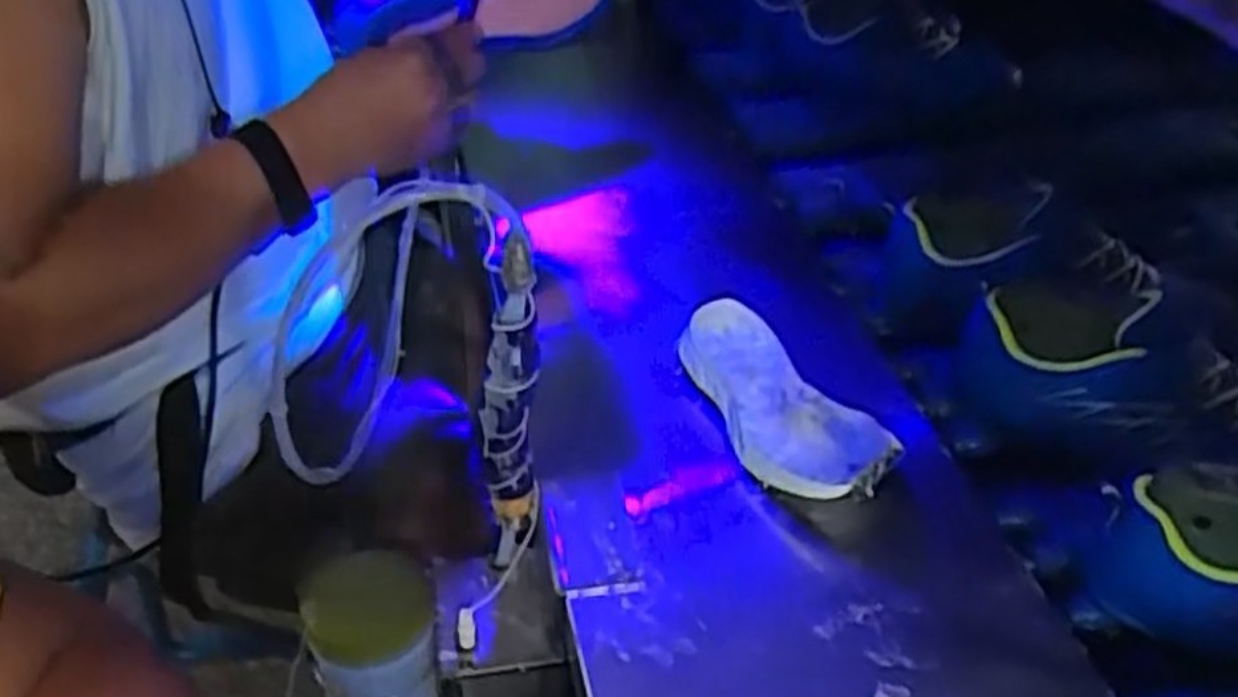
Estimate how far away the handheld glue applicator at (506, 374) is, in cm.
52.7
